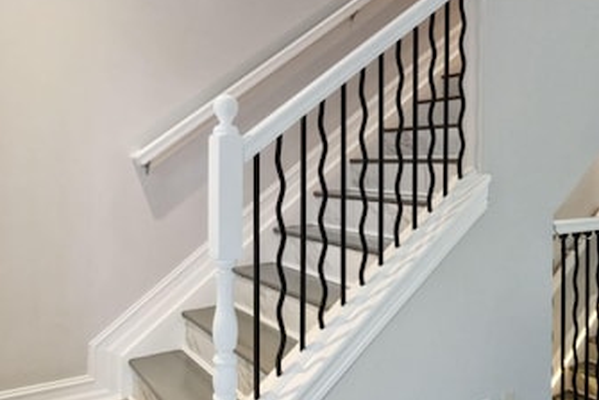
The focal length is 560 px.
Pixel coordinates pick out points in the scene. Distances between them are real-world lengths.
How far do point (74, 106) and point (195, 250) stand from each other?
88cm

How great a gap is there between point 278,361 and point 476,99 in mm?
1152

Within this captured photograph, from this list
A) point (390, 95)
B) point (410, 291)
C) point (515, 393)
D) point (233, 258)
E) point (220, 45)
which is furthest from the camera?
point (390, 95)

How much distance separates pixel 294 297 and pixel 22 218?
3.89 feet

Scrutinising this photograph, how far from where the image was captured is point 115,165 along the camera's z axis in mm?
2567

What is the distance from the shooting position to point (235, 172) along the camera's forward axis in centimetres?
154

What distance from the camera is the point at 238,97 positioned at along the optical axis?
2760 millimetres

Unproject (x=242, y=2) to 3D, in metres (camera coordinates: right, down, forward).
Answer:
(-0.29, -1.01, 2.81)

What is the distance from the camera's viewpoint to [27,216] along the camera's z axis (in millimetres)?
2415

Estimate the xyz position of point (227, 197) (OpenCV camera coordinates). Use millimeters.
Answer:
(-193, -11, 1538)

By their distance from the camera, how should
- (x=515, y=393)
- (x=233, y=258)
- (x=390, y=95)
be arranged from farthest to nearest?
1. (x=390, y=95)
2. (x=515, y=393)
3. (x=233, y=258)

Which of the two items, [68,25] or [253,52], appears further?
[253,52]

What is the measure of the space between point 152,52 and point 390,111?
5.09ft

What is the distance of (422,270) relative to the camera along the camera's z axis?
1880 mm

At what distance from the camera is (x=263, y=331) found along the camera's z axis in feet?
7.81

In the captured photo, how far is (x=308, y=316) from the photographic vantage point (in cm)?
220

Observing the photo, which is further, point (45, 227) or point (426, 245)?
point (45, 227)

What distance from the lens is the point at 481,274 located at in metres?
2.06

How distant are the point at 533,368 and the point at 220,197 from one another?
151cm

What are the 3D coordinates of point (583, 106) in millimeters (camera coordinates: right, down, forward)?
(1206, -400, 2335)

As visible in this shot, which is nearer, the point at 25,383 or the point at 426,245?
the point at 426,245

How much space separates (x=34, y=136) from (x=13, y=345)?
2.86 ft

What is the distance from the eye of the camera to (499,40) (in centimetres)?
203
